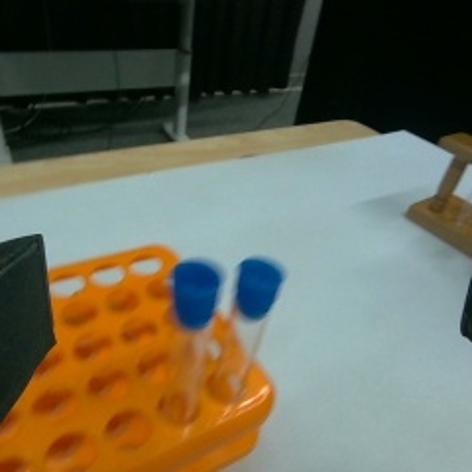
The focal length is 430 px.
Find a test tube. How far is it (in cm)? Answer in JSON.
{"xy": [260, 274], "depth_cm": 14.8}
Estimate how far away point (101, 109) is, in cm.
209.4
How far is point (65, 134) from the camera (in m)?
1.83
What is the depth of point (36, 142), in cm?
174.0
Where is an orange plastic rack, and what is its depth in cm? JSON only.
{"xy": [85, 423], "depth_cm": 16.7}
